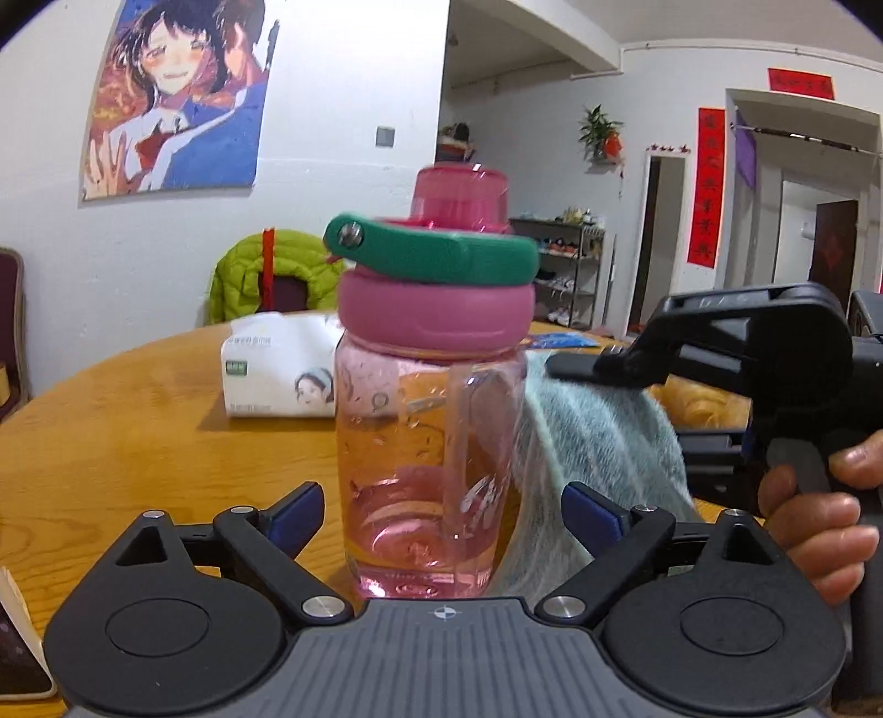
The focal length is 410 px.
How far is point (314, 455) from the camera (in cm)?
30.1
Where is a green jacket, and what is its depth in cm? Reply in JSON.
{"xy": [298, 255], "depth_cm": 135.1}
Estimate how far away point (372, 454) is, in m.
0.12
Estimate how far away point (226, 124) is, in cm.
111.9
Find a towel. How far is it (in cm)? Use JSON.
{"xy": [602, 437], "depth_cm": 16.2}
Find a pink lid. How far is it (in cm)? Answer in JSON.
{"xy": [436, 317], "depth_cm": 10.3}
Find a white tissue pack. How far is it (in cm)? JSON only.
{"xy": [277, 360], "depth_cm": 32.8}
